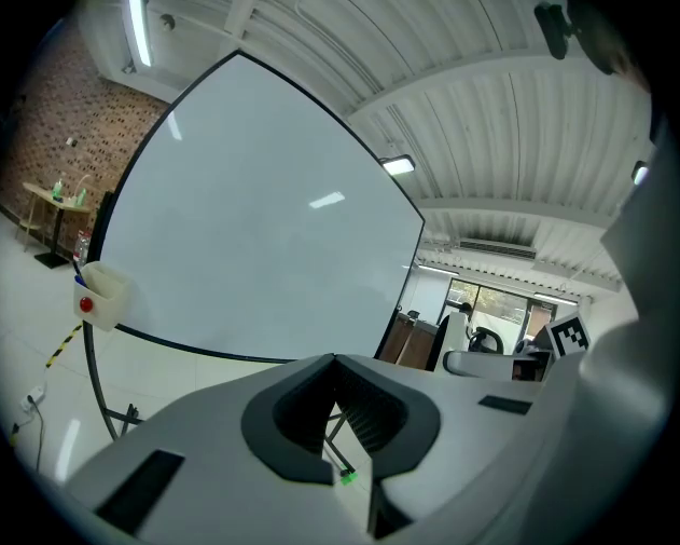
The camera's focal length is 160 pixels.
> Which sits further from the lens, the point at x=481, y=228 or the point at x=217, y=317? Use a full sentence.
Comparing how far the point at x=217, y=317 and the point at x=481, y=228 are from the camera, the farther is the point at x=481, y=228.
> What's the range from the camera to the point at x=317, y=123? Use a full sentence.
The depth at the point at x=317, y=123 is 17.7 in.
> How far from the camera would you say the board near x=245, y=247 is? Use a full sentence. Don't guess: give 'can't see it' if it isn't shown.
In camera coordinates, the board near x=245, y=247 has a depth of 16.6 in.
